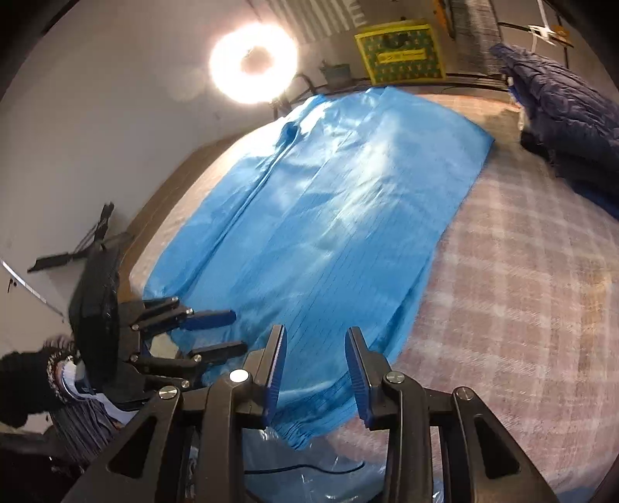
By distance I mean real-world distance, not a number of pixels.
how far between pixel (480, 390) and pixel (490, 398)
0.011 meters
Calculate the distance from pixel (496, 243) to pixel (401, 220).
0.097 meters
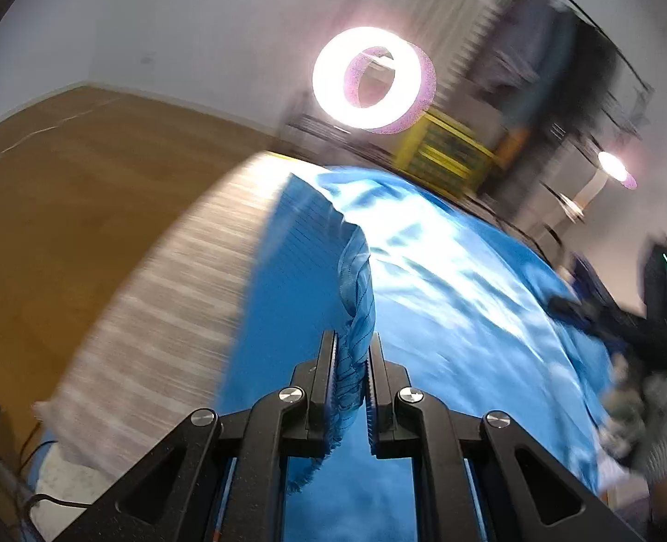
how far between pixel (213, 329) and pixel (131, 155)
1.025 meters
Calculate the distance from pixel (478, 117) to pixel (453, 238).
0.877 meters
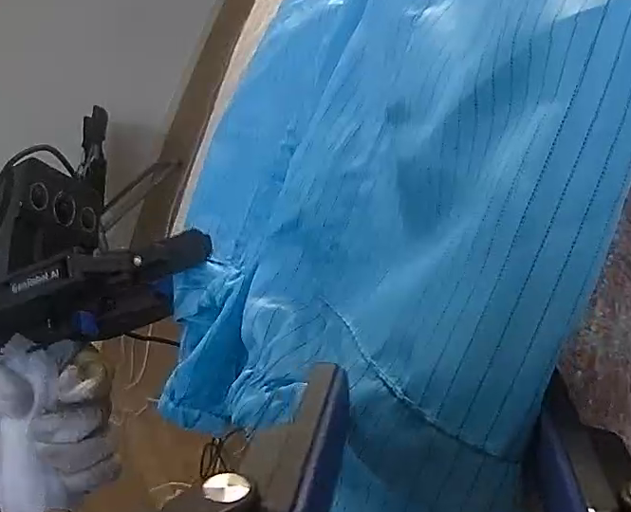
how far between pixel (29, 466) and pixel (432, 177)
0.321 meters
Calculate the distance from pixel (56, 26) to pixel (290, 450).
2.545 meters
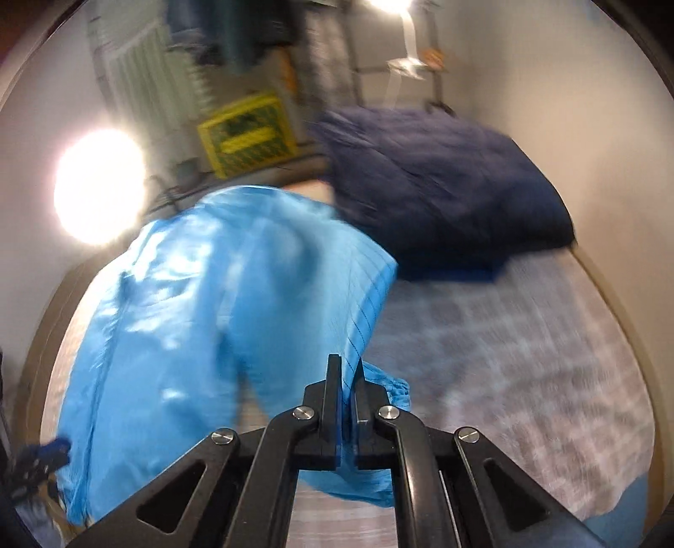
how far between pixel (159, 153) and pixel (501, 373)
1.317 meters
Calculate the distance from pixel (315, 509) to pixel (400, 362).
0.154 meters
